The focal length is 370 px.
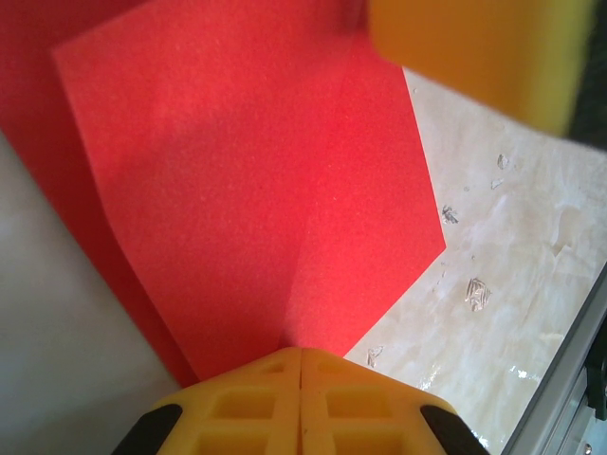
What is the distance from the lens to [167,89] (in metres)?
0.067

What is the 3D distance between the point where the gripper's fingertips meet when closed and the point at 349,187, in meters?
0.048

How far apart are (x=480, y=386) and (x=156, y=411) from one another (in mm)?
157

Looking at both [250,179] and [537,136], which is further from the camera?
[537,136]

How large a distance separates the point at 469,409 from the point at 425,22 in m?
0.165

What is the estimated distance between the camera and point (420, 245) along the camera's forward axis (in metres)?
0.124

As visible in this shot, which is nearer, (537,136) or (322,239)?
(322,239)

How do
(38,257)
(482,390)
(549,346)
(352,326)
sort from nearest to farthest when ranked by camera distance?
(38,257), (352,326), (482,390), (549,346)

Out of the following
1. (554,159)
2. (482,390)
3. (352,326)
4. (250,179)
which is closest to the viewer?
(250,179)

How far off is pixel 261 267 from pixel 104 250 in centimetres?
3.3

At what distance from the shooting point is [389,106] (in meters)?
0.106

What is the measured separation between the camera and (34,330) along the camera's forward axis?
61 mm

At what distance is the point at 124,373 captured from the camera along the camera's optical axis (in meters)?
0.071

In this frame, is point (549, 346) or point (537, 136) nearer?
point (537, 136)

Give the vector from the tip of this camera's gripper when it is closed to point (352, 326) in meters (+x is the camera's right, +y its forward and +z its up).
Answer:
(0.015, 0.014, 0.007)

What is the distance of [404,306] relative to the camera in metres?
0.124

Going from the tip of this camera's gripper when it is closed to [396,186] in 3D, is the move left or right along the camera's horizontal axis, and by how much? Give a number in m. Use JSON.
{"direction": "right", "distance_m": 0.029}

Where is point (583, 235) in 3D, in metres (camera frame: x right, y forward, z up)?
(0.191, 0.246, -0.003)

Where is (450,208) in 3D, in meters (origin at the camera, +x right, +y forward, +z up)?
(0.055, 0.135, 0.008)

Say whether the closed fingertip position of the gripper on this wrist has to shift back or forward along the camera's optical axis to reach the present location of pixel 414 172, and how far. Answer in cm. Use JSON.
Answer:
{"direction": "forward", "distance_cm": 2.3}

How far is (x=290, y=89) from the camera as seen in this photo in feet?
0.275

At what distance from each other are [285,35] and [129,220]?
0.051m

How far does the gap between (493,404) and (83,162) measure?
0.201 meters

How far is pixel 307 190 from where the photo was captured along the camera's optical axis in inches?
3.60

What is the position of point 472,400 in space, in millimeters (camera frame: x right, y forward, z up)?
(78, 165, -76)

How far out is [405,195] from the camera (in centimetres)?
11.5
